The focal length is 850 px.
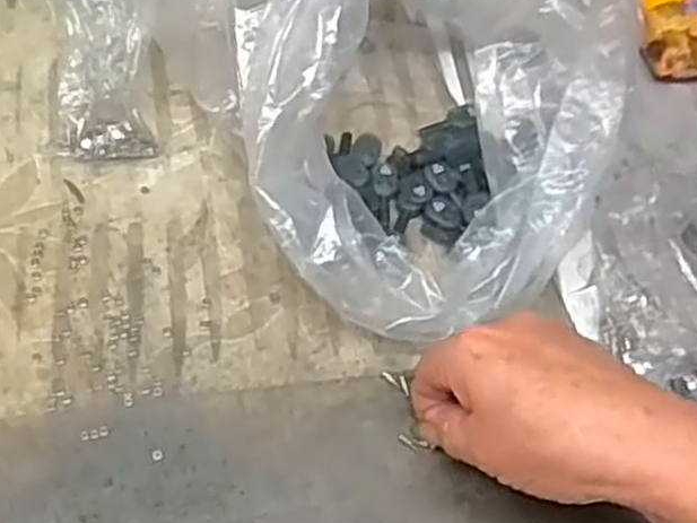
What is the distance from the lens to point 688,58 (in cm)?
49.9

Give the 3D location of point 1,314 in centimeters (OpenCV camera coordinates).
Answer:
(-16.6, 2.6, 38.8)

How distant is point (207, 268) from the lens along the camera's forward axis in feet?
1.375

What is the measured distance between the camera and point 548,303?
43.3cm

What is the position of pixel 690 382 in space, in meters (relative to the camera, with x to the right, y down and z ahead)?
(0.151, 0.055, 0.415)

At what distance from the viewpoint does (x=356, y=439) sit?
1.262ft

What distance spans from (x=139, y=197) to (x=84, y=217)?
0.101 ft

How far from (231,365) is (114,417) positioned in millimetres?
59

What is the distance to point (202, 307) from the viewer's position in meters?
0.407

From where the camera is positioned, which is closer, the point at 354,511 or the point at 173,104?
the point at 354,511

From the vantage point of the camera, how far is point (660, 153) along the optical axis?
496 mm

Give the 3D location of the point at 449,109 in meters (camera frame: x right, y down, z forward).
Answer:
(0.053, -0.083, 0.487)

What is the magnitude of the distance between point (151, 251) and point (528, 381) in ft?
0.638

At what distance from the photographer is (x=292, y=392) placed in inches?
15.49

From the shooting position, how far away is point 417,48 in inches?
19.90

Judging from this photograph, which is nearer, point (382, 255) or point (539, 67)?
point (382, 255)

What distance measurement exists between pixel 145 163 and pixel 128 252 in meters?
0.056

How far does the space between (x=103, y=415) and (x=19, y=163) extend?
0.149 metres

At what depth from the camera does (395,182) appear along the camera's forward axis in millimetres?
449

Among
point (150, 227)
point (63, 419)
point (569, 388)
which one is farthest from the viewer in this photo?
point (150, 227)

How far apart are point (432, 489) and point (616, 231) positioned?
5.52 inches

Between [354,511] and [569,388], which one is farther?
[354,511]

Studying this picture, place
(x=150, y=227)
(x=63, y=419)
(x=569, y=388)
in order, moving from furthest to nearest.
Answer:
(x=150, y=227) → (x=63, y=419) → (x=569, y=388)
